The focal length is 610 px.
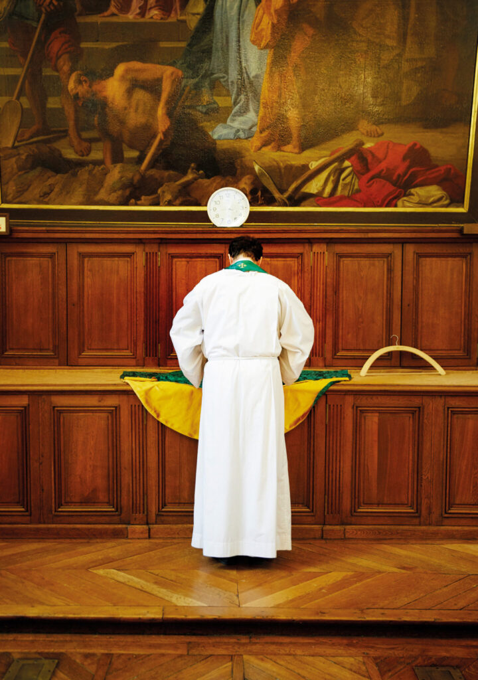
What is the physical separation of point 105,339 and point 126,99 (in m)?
1.84

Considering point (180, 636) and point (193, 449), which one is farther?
point (193, 449)

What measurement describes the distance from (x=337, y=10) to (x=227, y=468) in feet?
11.4

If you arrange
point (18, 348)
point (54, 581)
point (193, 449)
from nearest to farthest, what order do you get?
point (54, 581)
point (193, 449)
point (18, 348)

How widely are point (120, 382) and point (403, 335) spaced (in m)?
2.19

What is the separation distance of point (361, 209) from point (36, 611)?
353 centimetres

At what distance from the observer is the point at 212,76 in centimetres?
464

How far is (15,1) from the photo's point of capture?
4.54 m

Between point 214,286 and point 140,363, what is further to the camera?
point 140,363

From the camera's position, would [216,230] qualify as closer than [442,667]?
No

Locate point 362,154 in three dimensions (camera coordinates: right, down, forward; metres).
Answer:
(0.95, -1.44, 4.71)

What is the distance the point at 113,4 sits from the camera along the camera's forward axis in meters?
4.60

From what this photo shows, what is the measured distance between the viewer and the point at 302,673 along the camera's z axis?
2672mm

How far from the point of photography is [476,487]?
4.00 metres

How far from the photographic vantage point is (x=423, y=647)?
2.89 metres

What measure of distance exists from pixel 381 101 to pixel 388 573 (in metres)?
3.38

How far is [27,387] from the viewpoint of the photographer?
13.0ft

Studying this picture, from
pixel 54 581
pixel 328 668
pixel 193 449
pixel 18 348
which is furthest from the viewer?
pixel 18 348

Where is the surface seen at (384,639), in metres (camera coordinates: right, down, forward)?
(0.70, 1.45, 2.95)

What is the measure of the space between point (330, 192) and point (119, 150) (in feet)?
5.49

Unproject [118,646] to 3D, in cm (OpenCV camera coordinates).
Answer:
(-57, 145, 288)

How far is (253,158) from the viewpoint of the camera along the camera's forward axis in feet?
15.5

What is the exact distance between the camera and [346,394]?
13.1 feet
